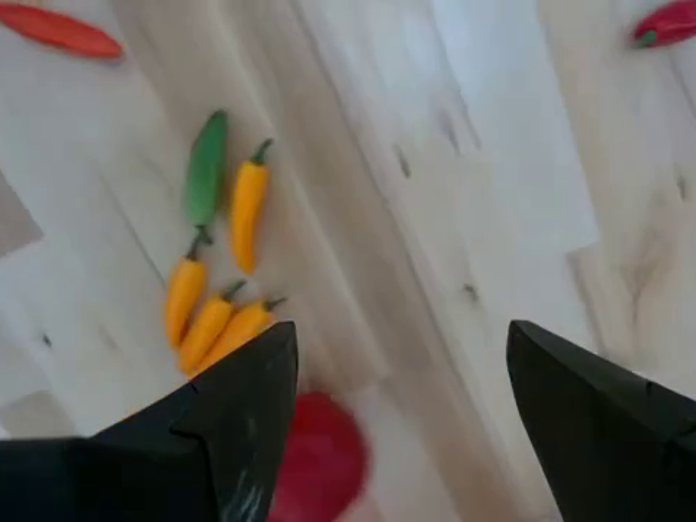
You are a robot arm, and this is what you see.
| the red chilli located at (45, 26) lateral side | left |
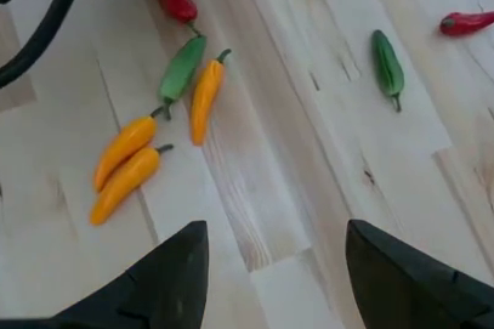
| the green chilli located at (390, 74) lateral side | right |
